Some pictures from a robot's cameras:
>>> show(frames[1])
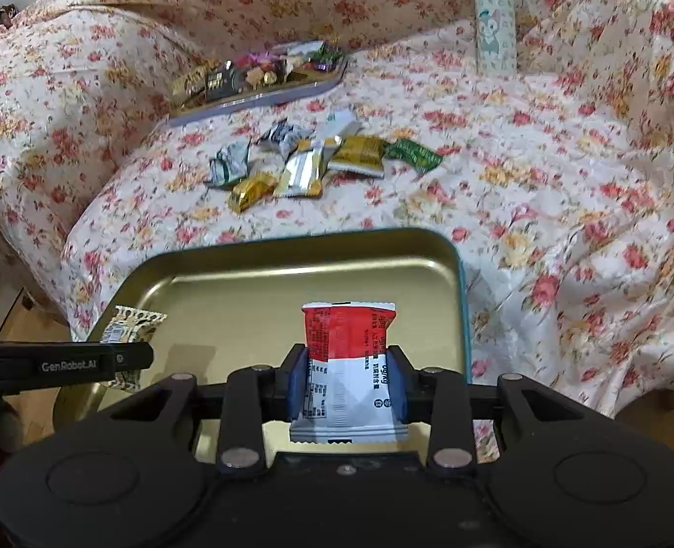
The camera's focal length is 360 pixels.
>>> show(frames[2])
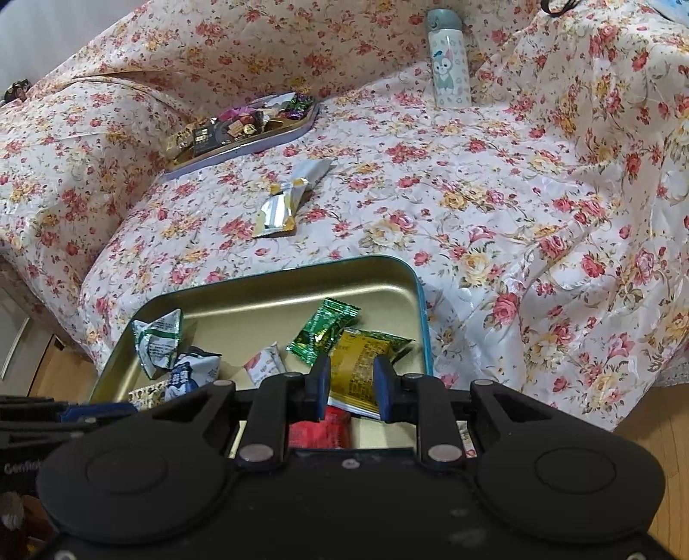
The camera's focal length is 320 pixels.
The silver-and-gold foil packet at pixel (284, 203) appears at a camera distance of 13.3 inches.
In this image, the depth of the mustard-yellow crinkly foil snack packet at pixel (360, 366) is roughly 7.7 inches.
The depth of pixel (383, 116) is 19.1 inches.
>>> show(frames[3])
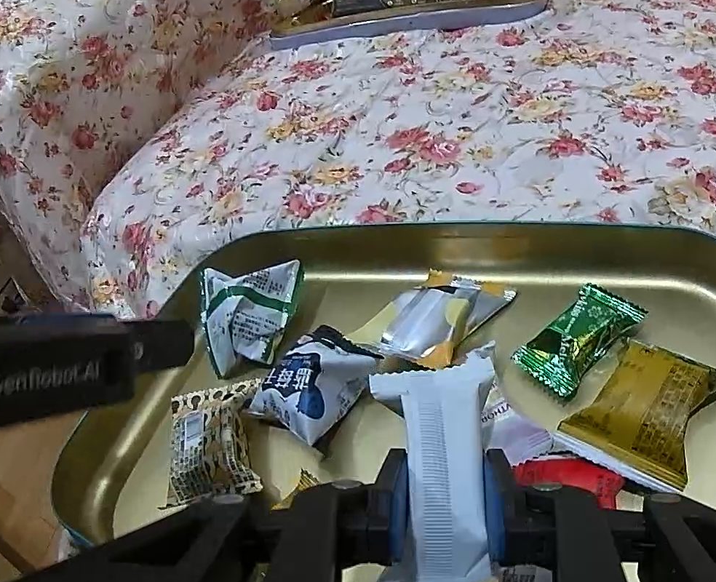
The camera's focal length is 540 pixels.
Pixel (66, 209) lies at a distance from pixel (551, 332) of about 18.0 inches.
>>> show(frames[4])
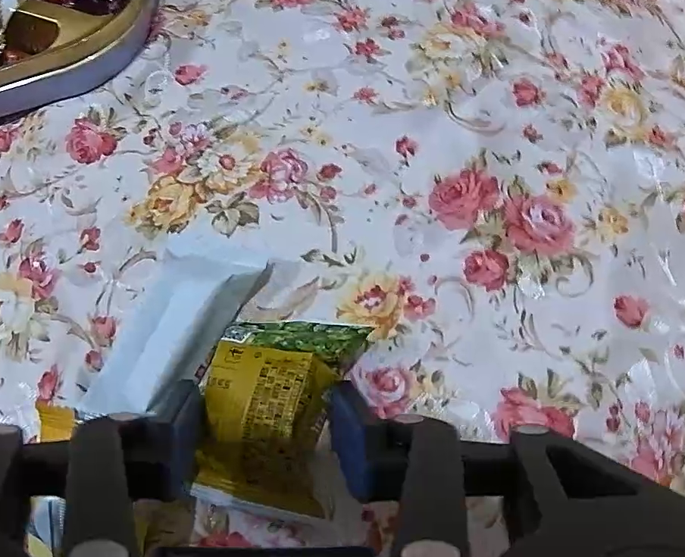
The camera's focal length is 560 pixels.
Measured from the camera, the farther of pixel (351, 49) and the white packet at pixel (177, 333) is pixel (351, 49).
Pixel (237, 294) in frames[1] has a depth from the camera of 12.1 inches.
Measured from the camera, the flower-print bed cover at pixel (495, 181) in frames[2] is 12.6 inches away.
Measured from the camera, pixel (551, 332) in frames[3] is 8.9 inches away.
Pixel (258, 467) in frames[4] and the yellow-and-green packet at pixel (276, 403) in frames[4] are 0.7 inches apart.
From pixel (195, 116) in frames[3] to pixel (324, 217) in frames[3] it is 10.7 inches.
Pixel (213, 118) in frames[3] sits 19.0 inches from the camera.
